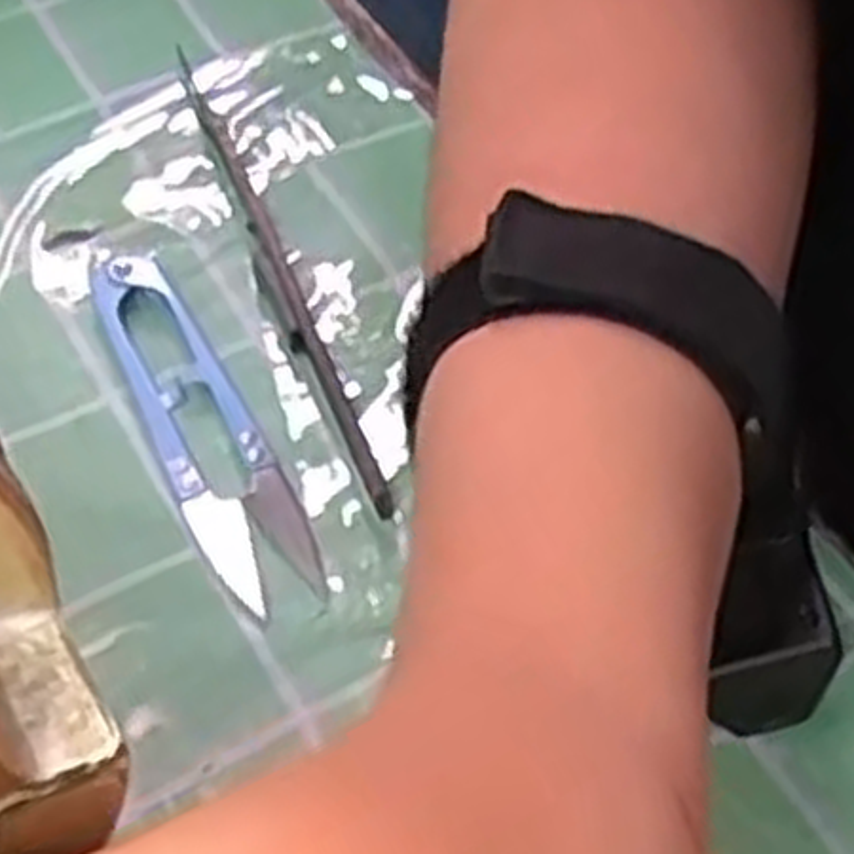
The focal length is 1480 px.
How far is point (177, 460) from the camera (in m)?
0.339
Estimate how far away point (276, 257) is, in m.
0.368
